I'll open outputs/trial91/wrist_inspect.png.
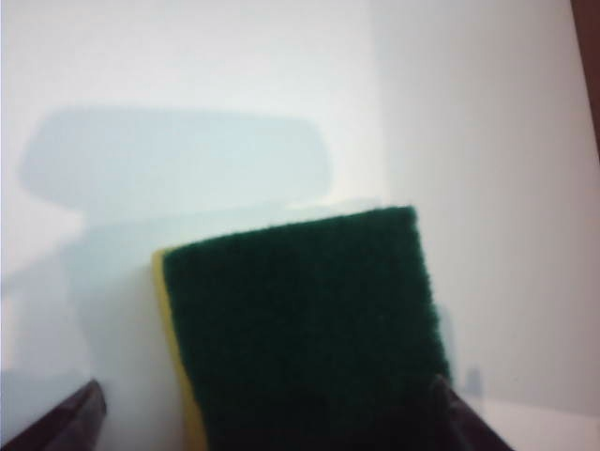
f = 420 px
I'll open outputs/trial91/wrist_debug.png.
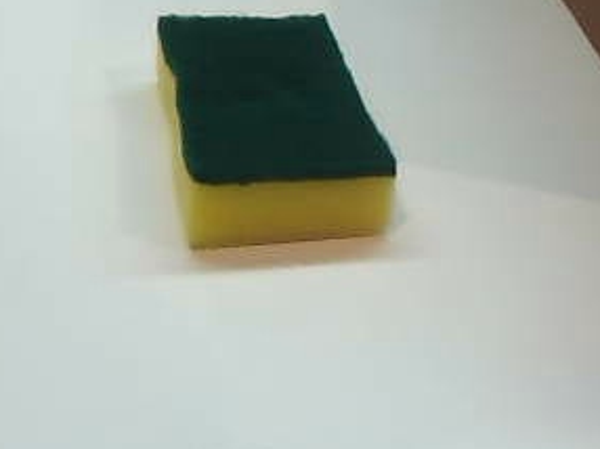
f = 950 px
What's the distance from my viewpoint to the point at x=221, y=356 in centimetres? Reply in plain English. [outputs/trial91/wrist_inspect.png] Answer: The depth at the point at x=221, y=356 is 9.2 centimetres.
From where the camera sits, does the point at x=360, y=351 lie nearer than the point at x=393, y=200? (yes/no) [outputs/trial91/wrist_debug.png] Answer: yes
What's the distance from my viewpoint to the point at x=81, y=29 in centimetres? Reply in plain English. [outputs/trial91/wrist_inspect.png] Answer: As far as I can tell, the point at x=81, y=29 is 11.5 centimetres from the camera.
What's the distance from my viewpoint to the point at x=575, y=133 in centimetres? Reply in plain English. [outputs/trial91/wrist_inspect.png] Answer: From where the picture was taken, the point at x=575, y=133 is about 20.0 centimetres away.
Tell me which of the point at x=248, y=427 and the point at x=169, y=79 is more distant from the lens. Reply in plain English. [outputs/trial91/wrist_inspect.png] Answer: Of the point at x=248, y=427 and the point at x=169, y=79, the one sitting further away is the point at x=169, y=79.
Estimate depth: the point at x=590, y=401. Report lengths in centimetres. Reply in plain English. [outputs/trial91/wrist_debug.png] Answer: The distance from the camera to the point at x=590, y=401 is 28.2 centimetres.
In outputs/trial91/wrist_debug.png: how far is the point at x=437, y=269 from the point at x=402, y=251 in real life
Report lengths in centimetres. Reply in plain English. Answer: Going straight from the point at x=402, y=251 to the point at x=437, y=269 covers 1.4 centimetres.
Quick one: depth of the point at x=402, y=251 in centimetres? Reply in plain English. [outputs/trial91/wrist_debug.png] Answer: From the lens, the point at x=402, y=251 is about 32.4 centimetres away.
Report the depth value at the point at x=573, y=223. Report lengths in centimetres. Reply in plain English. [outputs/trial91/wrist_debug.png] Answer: The distance from the camera to the point at x=573, y=223 is 34.3 centimetres.
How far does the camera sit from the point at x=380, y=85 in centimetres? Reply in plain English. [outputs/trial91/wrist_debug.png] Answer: From where the picture was taken, the point at x=380, y=85 is about 40.1 centimetres away.
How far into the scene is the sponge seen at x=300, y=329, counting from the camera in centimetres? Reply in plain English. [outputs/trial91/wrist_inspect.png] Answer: The depth at the sponge seen at x=300, y=329 is 9.9 centimetres.
